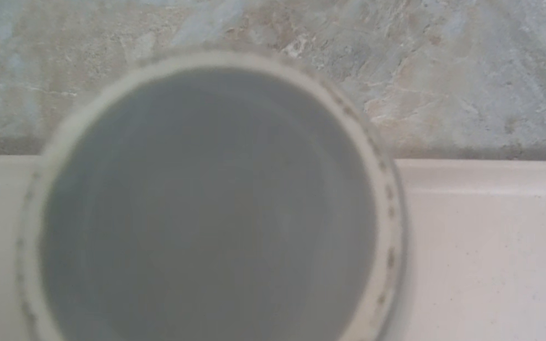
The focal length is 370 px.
> Depth to the spot at pixel [300, 36], please. I need it in m.
0.190 meters
> Depth to the spot at pixel [520, 149], please. I need it in m.
0.157 meters
> Depth to the spot at pixel [16, 122], please. I need it in m.
0.190 meters
> Depth to the spot at pixel [408, 64], please. I need it in m.
0.178 meters
> Depth to the spot at pixel [107, 51], please. I need it in m.
0.199 meters
> Depth to the spot at pixel [535, 246], please. I need it in m.
0.139 meters
